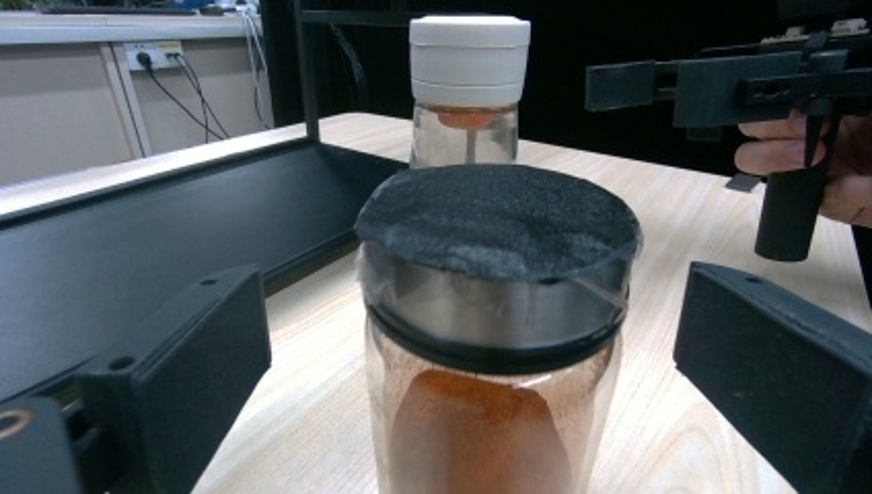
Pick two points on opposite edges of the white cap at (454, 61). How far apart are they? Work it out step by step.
True size ≈ 5.4 cm
Opposite edges: (410, 61), (525, 61)
Apparent size = 525 - 410 = 115 px
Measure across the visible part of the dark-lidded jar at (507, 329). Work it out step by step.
True size ≈ 4.9 cm
Opposite edges: (367, 329), (618, 329)
Apparent size = 618 - 367 = 251 px
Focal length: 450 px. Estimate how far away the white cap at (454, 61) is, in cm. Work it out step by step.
Depth = focal length · true size / apparent size = 450 · 5.4 / 115 = 21.1 cm
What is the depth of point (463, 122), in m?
0.21
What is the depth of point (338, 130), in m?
0.57
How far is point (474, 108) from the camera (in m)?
0.21
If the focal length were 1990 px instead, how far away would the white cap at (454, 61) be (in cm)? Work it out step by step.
Depth = focal length · true size / apparent size = 1990 · 5.4 / 115 = 93.4 cm
